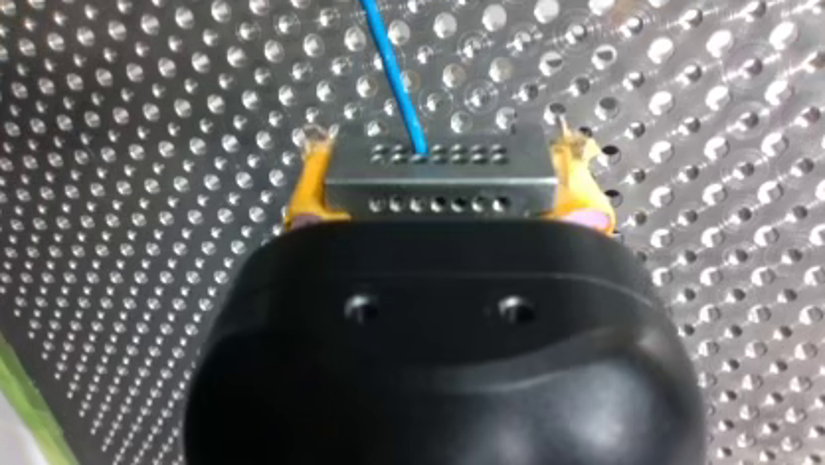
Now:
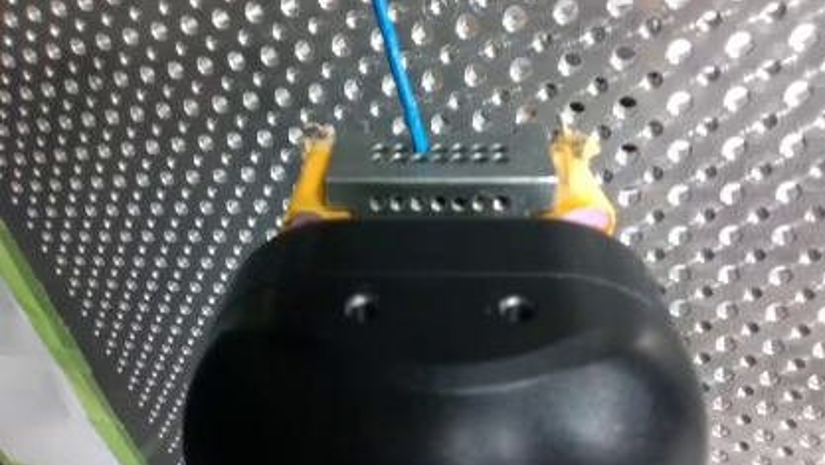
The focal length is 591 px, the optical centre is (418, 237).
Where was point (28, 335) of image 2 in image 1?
out of view
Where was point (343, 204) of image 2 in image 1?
moved
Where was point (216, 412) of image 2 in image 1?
on the gripper
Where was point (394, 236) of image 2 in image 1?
on the gripper
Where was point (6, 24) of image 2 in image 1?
out of view
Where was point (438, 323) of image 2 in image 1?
on the gripper
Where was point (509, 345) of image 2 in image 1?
on the gripper
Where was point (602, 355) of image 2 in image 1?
on the gripper
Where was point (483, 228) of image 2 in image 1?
on the gripper
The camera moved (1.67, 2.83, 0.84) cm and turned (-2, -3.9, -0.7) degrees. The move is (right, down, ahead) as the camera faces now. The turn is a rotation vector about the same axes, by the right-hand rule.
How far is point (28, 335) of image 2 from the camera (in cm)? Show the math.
In image 1: out of view, so can't triangulate
Estimated depth ≈ 53.2 cm
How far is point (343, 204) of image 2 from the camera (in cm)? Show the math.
In image 1: it moved, so can't triangulate
Estimated depth ≈ 12.2 cm
